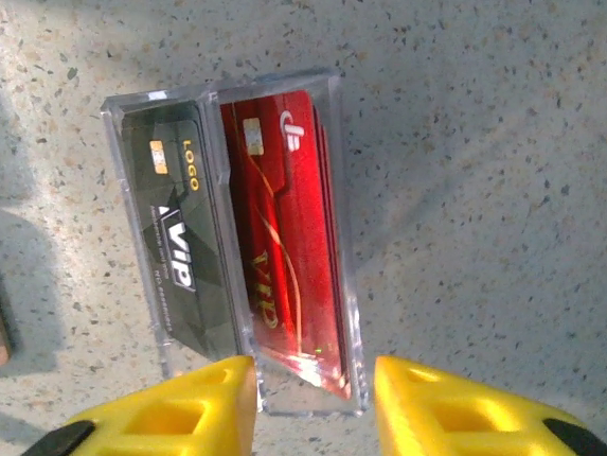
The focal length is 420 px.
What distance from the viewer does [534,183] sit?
0.576ft

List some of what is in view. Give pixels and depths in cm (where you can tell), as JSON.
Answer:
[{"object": "red card", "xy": [286, 240]}, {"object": "dark VIP card", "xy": [174, 242], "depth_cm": 14.6}]

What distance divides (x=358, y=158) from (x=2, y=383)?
19.1 cm

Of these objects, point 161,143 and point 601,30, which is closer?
point 161,143

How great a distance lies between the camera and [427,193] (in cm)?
17.5

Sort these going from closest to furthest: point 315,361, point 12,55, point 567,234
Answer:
1. point 315,361
2. point 12,55
3. point 567,234

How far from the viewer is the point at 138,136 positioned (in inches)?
5.74

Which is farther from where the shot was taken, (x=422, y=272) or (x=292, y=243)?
(x=422, y=272)

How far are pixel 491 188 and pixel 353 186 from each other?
59 millimetres

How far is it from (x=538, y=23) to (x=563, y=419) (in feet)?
0.506

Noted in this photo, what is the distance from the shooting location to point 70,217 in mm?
172

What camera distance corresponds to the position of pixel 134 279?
7.12 inches

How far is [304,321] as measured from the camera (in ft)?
0.433

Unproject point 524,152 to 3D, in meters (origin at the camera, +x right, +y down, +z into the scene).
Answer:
(0.093, -0.032, 0.172)

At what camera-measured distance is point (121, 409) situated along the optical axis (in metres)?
0.067

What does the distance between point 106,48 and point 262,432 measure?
0.183m

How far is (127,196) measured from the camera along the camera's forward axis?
0.168m

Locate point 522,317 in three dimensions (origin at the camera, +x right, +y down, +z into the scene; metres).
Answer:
(0.103, 0.042, 0.193)
